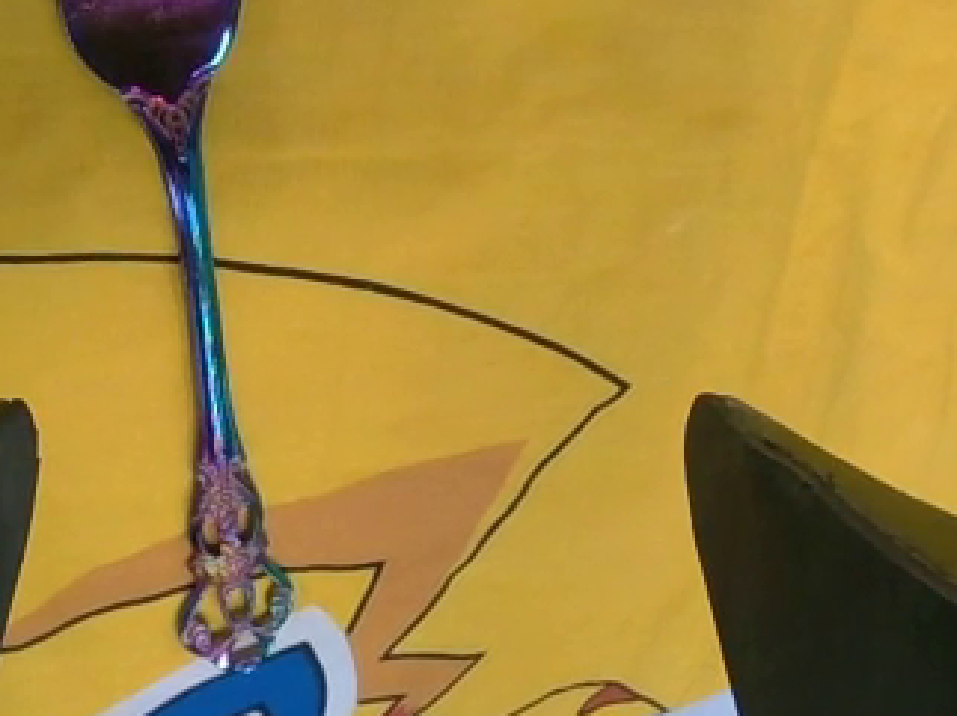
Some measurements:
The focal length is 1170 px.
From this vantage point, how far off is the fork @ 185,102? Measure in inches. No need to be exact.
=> Looks like 7 inches.
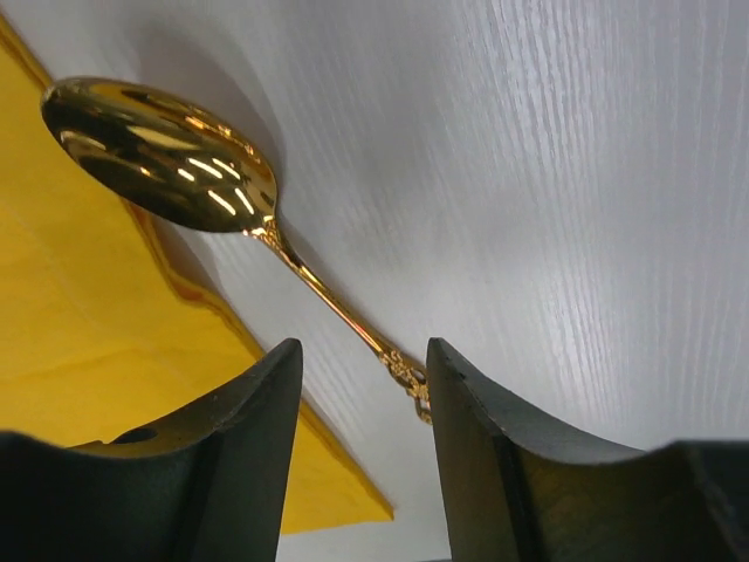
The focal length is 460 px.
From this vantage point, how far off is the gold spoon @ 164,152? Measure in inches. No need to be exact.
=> Looks like 5 inches.
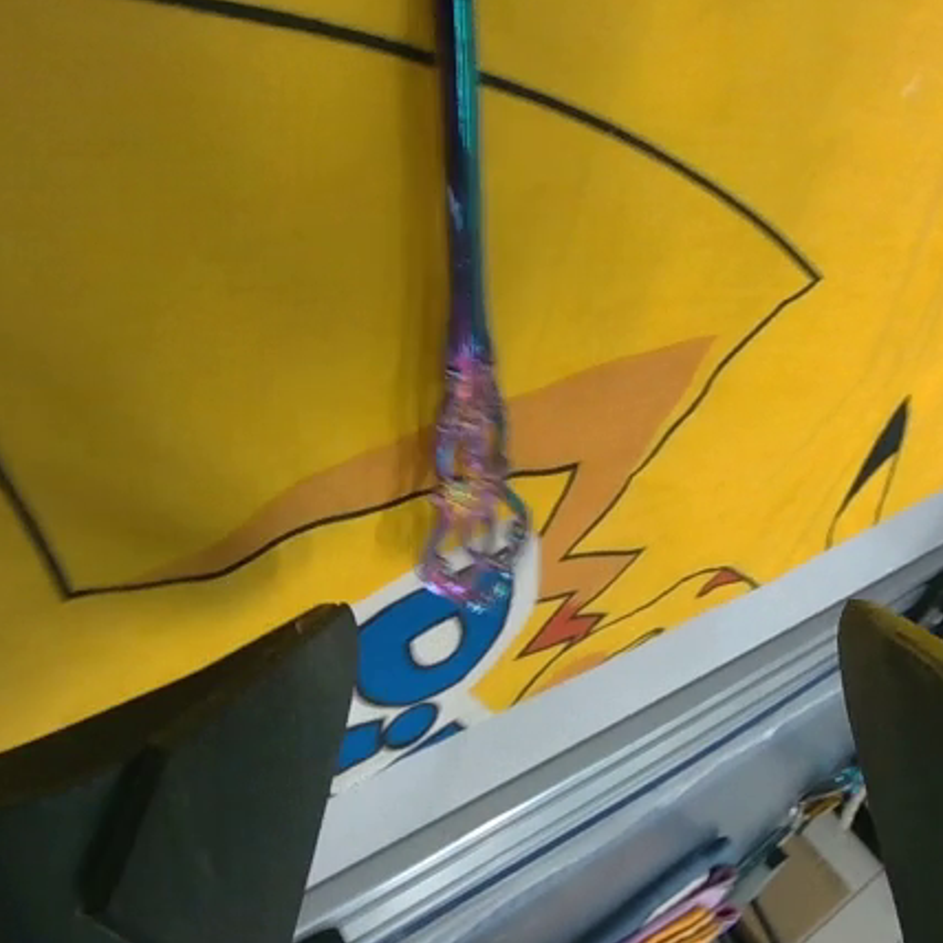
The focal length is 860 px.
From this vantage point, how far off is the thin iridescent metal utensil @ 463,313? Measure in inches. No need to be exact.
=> Looks like 5 inches.
